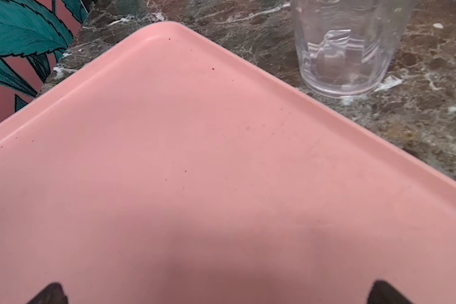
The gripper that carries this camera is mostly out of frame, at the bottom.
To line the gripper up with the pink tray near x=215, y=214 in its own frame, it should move 3 millimetres to the right and 41 millimetres down.
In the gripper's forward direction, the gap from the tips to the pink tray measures 80 millimetres.
